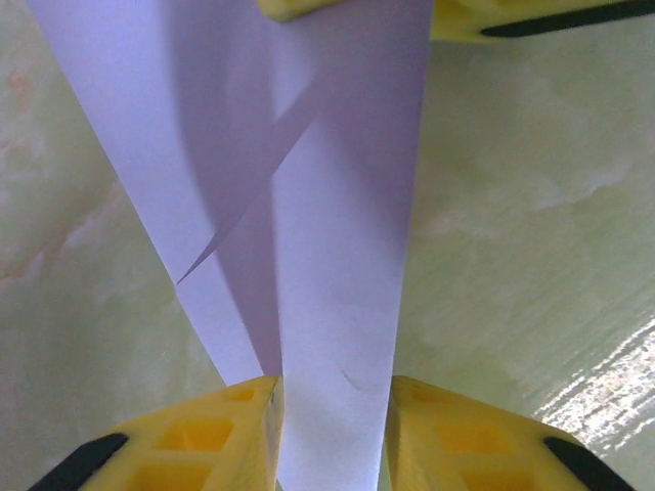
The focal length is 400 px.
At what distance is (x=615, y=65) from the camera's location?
0.094m

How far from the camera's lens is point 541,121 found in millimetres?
97

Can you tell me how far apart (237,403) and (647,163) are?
0.104 m

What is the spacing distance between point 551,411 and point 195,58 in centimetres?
12.6

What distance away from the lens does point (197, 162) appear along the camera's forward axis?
0.110 meters

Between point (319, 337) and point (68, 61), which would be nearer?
point (319, 337)

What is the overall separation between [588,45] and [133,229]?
0.440ft

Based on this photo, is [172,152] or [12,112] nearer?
[172,152]

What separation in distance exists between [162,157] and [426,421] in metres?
0.097

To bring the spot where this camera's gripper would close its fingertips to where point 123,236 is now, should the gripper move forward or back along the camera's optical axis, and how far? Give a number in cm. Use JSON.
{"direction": "forward", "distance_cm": 3.1}

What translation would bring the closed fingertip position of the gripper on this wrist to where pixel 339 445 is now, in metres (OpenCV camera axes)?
(0.002, 0.022, 0.009)

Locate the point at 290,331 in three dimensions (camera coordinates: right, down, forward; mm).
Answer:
(-10, 23, 105)

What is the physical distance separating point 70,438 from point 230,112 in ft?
0.379

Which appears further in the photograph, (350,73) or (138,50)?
(138,50)

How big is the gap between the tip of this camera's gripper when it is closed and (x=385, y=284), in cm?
2.5

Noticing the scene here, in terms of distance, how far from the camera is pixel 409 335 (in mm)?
103

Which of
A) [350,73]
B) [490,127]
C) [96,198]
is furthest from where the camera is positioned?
[96,198]

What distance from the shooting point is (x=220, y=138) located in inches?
4.18

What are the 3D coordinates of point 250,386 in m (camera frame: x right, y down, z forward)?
(-0.016, 0.029, 0.084)

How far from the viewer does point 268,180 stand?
0.099m

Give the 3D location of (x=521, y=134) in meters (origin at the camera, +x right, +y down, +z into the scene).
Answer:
(0.048, -0.027, 0.098)

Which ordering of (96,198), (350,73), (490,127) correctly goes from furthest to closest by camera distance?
(96,198) → (490,127) → (350,73)

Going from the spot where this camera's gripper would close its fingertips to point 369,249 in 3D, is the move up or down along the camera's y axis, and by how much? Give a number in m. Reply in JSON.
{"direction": "up", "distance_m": 0.029}

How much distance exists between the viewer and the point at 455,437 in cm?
7.1

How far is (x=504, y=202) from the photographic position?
3.89 inches

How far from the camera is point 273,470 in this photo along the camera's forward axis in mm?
85
